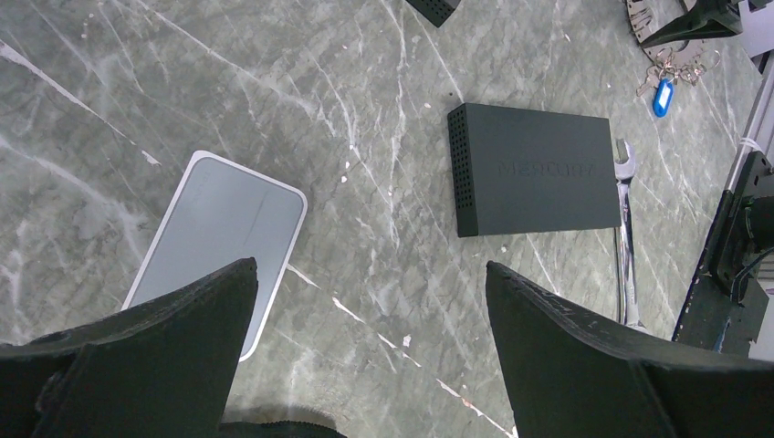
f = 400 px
Of the black block @ (533, 171) and the blue tag, the one in front from the camera's view is the black block.
Width-wise, the black block @ (533, 171) comes in at 9.7 cm.
Measured point to point, the blue tag @ (662, 100) and the black block @ (533, 171) are 24.4 cm apart.
